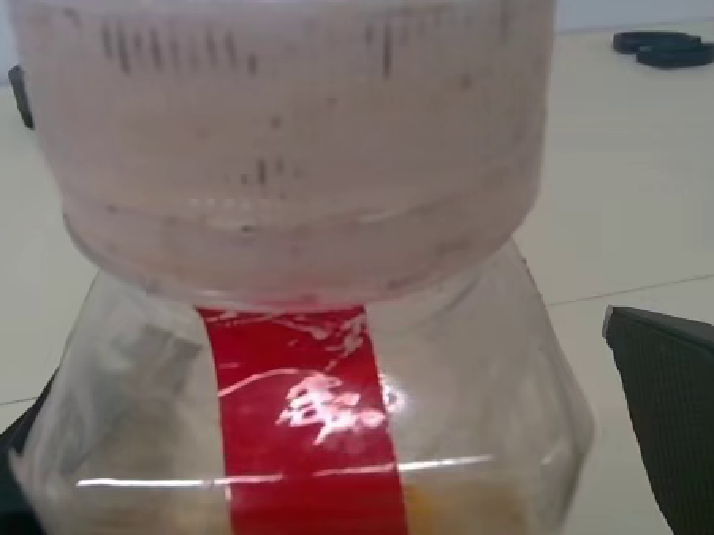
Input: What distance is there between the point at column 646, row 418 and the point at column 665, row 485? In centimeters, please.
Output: 0.9 cm
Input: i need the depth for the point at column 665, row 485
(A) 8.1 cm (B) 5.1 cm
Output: (A) 8.1 cm
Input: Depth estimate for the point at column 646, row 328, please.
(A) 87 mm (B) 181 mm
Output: (A) 87 mm
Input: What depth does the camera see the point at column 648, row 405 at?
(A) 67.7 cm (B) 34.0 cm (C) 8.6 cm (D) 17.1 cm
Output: (C) 8.6 cm
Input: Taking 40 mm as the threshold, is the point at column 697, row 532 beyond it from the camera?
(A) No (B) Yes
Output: (B) Yes
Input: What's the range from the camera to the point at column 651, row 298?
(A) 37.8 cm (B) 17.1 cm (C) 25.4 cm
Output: (C) 25.4 cm
